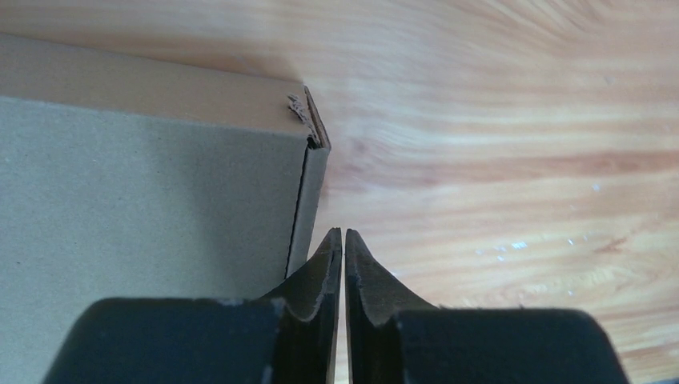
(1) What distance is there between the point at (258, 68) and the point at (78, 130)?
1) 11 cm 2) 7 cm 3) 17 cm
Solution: 2
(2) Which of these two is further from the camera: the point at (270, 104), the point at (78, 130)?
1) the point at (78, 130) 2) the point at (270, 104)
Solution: 2
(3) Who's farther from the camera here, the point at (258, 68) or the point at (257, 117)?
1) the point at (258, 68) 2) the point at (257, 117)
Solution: 1
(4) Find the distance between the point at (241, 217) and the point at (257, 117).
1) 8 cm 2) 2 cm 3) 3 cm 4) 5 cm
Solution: 3
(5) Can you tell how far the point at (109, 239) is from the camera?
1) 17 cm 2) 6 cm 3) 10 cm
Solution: 3
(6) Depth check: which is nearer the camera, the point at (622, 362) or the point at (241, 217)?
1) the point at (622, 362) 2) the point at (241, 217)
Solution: 2
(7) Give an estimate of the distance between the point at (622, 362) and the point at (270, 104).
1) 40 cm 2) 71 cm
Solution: 1
